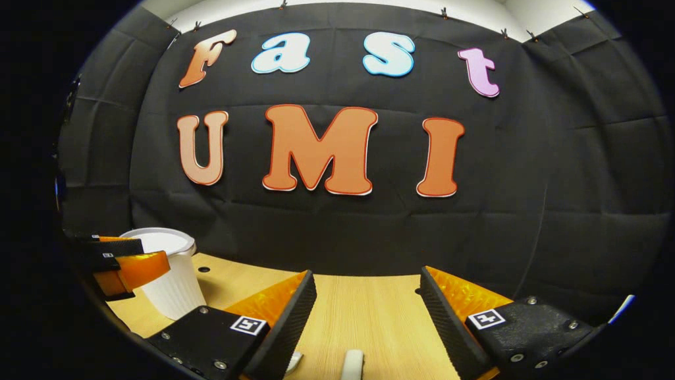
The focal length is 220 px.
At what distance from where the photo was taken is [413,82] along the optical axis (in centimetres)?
59.7

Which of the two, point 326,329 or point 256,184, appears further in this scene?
point 256,184

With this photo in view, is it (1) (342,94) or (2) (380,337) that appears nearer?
(2) (380,337)

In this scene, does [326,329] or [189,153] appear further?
[189,153]

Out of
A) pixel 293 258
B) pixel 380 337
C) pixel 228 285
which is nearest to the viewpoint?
pixel 380 337

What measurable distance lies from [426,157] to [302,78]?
0.506 metres

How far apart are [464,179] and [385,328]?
2.001ft

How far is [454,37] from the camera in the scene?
1.874ft

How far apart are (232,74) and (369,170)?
25.01 inches

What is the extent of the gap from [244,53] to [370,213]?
2.685ft

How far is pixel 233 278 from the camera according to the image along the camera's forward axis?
2.075ft

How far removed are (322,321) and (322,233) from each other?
0.326 metres

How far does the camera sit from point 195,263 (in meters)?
0.659

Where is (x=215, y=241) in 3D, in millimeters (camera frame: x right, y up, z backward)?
(-506, -242, -738)

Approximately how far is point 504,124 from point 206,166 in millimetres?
1167

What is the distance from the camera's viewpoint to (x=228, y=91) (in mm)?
596

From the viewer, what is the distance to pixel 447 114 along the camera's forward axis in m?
0.617

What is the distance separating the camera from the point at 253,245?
724 millimetres

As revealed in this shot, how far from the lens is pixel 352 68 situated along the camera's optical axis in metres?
0.590

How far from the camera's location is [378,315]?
499 mm

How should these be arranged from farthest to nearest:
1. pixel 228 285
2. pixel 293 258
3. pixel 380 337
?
pixel 293 258 → pixel 228 285 → pixel 380 337

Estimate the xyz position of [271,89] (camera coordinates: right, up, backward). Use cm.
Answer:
(-22.6, 36.9, -59.8)

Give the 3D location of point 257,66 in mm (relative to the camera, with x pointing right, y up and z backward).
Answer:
(-299, 482, -586)
